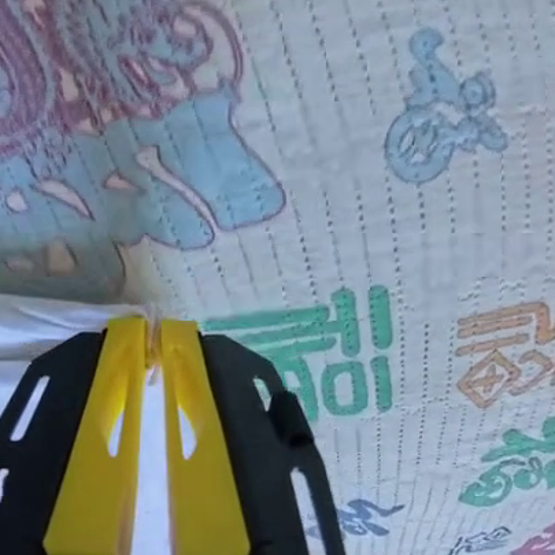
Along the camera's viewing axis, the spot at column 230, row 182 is 15.5 cm out.
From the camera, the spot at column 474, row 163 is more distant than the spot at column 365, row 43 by 2.0 cm.
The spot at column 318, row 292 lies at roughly 17.9 cm from the camera.
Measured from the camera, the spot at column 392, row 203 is 16.0 cm away.
